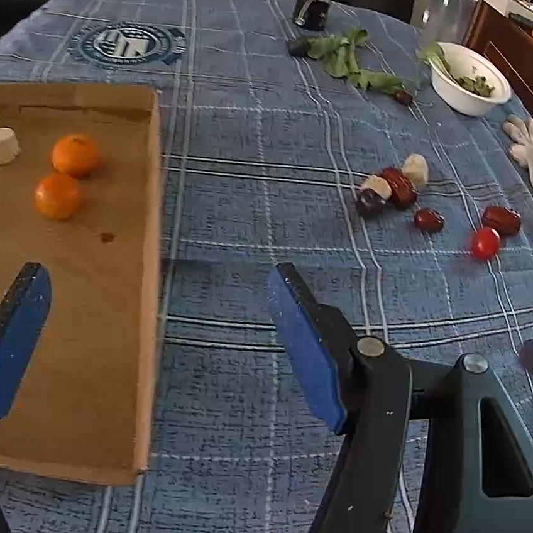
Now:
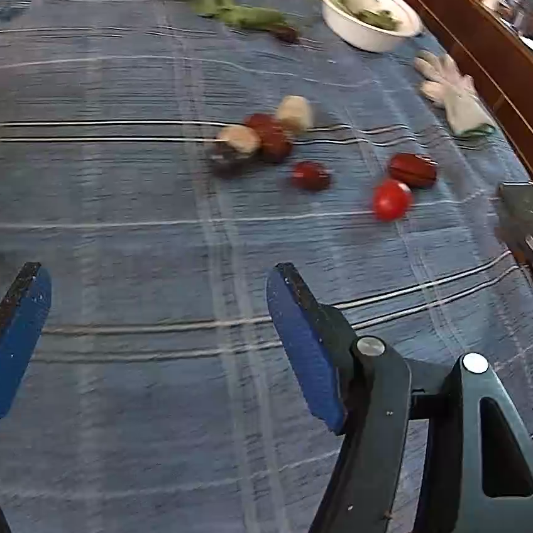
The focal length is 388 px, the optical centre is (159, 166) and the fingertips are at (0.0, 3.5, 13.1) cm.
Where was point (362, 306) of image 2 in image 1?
[462, 324]
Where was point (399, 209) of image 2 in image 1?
[491, 251]
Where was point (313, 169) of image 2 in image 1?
[429, 215]
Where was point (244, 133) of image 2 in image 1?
[381, 183]
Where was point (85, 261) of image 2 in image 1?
[269, 274]
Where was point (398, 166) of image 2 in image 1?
[490, 217]
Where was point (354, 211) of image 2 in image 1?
[459, 251]
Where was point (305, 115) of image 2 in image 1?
[424, 170]
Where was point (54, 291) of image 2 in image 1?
[247, 296]
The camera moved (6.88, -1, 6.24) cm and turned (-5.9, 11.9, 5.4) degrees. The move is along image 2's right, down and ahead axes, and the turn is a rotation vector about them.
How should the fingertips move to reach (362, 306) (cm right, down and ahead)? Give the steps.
Same point in image 1: (462, 324)
Lens distortion: too large to triangulate
Depth by eye ≈ 20.7 cm
Right of the camera ≈ 12.7 cm
Down from the camera ≈ 8.7 cm
Offset = (right, down, depth) - fingertips = (12.7, 8.7, 20.7) - (0.0, 3.5, 13.1) = (12.7, 5.2, 7.6) cm
If I closed now, would that point be between the fingertips? no
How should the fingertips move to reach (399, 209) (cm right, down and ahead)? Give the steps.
Same point in image 1: (491, 251)
Lens distortion: too large to triangulate
Depth by eye ≈ 24.4 cm
Right of the camera ≈ 17.6 cm
Down from the camera ≈ 3.2 cm
Offset = (right, down, depth) - fingertips = (17.6, 3.2, 24.4) - (0.0, 3.5, 13.1) = (17.6, -0.3, 11.3) cm
If I closed now, would that point be between the fingertips? no
